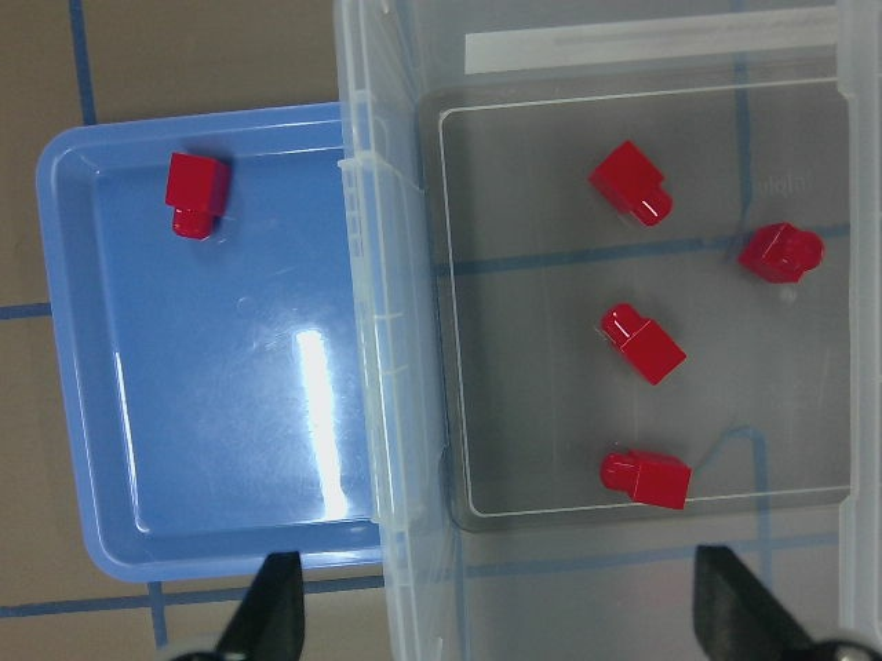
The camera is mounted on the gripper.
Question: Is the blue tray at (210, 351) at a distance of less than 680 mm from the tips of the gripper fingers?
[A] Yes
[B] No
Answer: [A]

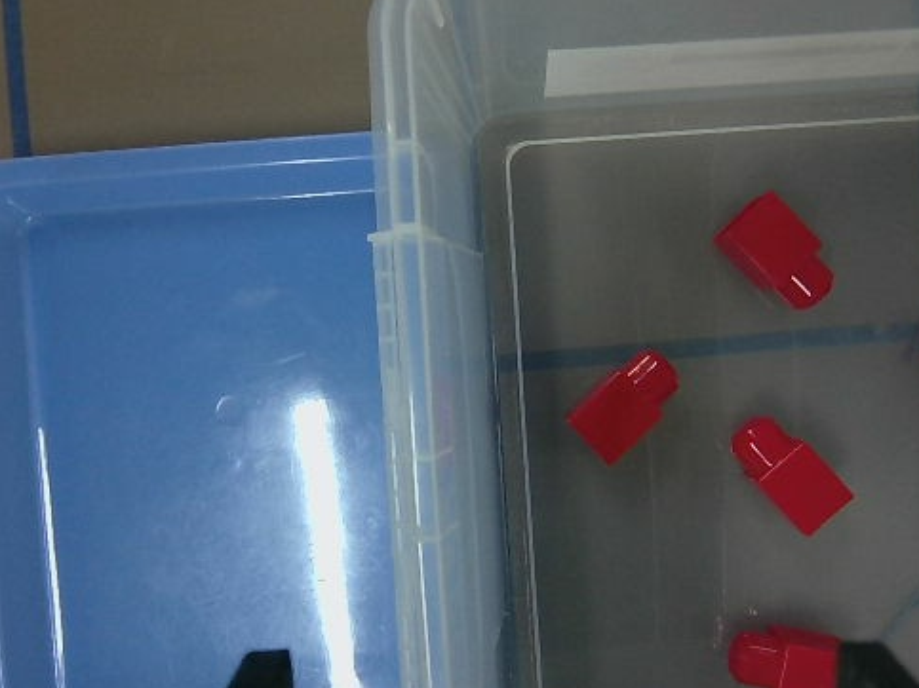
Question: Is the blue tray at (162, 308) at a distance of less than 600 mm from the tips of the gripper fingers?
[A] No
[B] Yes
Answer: [B]

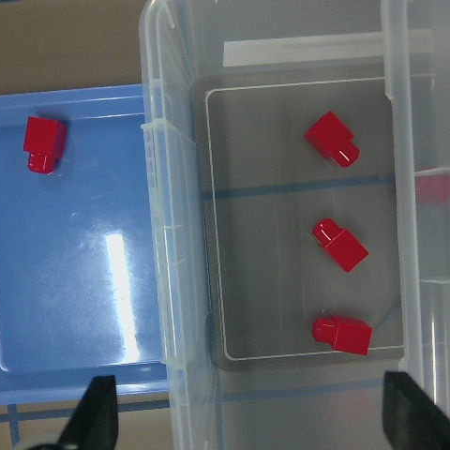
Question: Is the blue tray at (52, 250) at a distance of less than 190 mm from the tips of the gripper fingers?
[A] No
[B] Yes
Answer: [A]

